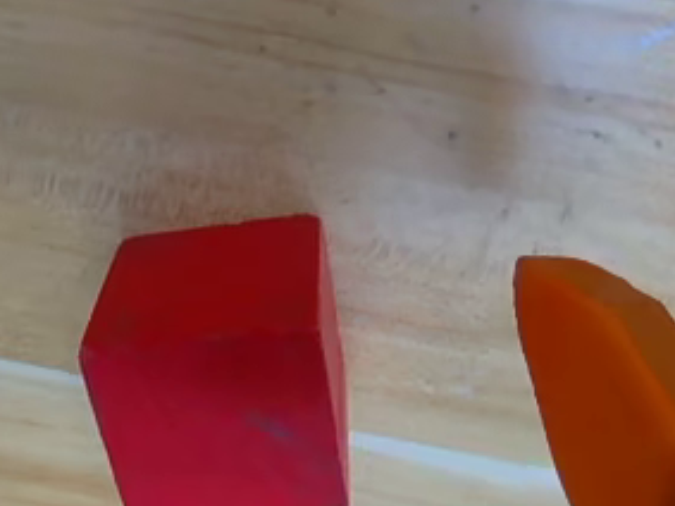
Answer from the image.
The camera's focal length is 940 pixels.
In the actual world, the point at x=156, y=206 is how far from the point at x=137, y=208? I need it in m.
Approximately 0.004 metres.
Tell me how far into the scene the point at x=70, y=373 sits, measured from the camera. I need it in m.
Approximately 0.199 metres.
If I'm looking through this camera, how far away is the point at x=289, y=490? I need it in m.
Approximately 0.160 metres.
